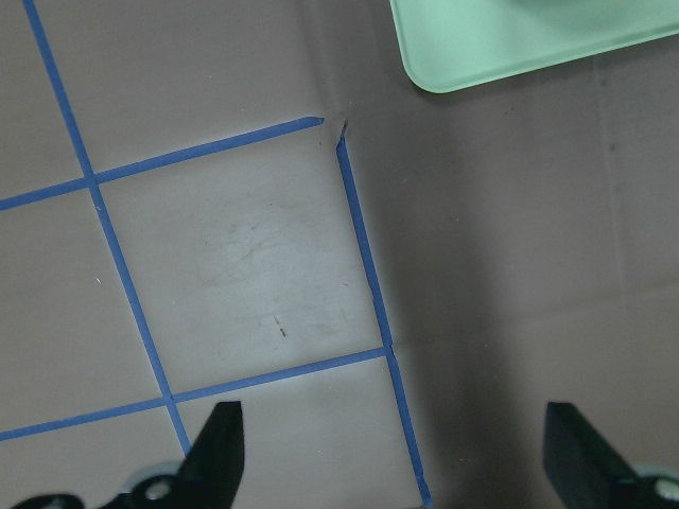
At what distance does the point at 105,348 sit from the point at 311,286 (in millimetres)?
225

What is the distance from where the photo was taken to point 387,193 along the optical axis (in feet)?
1.541

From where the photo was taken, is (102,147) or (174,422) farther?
(174,422)

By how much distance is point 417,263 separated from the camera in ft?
1.587

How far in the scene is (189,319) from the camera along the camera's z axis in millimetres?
501

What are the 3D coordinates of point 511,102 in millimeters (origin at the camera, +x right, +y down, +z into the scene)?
(155, -141, 450)

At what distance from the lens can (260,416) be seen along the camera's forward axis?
523 millimetres

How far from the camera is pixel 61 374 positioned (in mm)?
518

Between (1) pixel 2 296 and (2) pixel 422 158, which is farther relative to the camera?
(1) pixel 2 296

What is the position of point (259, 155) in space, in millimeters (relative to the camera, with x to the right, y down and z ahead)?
(-78, -95, 464)

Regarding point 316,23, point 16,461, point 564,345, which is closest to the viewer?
point 316,23

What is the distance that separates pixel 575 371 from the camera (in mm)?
504

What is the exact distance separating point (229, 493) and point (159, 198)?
0.391 meters

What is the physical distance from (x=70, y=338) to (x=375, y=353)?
0.315m

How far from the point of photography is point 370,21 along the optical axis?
438 mm

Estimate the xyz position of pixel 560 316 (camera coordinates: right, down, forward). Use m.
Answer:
(0.218, 0.060, 0.492)

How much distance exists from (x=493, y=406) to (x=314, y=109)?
35.2 cm

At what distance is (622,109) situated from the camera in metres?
0.448

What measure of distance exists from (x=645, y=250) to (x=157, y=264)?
477mm

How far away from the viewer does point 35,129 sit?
464 millimetres

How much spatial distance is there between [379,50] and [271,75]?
0.101 meters

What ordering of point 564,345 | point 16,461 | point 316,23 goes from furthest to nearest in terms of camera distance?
point 16,461
point 564,345
point 316,23
